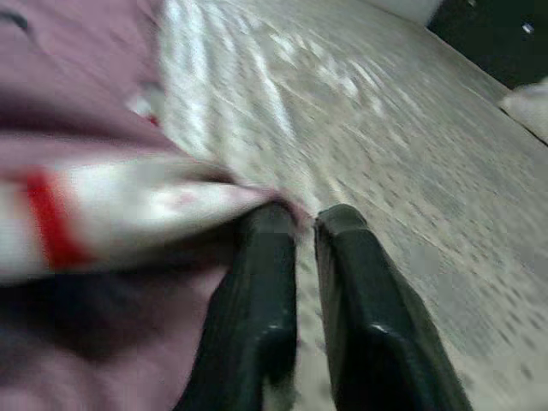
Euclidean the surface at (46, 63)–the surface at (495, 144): 64.4 cm.
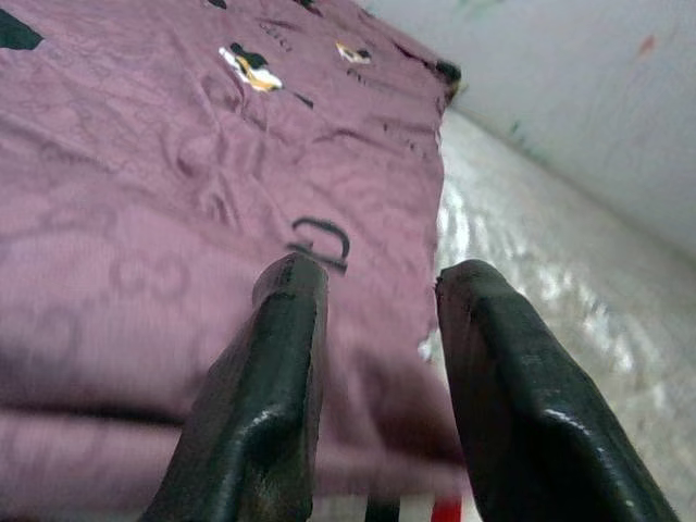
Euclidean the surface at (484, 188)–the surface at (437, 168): 14.9 cm.
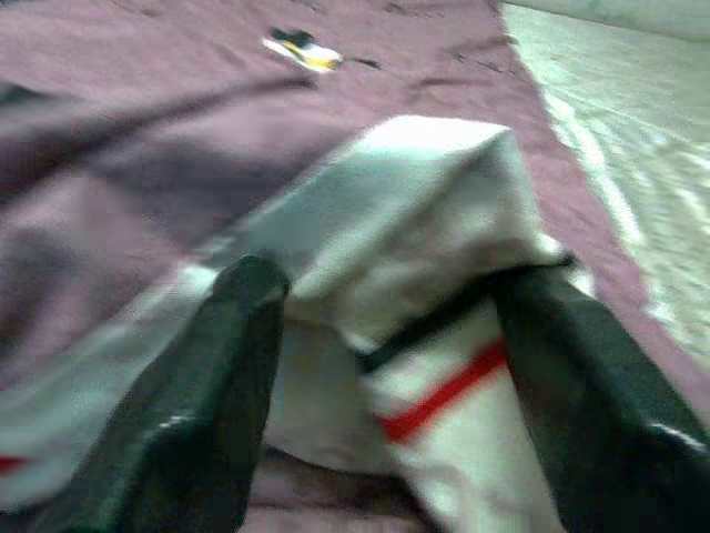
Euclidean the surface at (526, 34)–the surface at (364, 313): 94.4 cm.
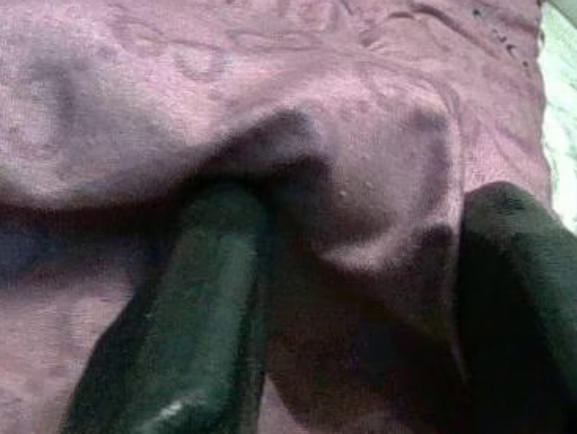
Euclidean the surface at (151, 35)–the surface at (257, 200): 2.8 cm.
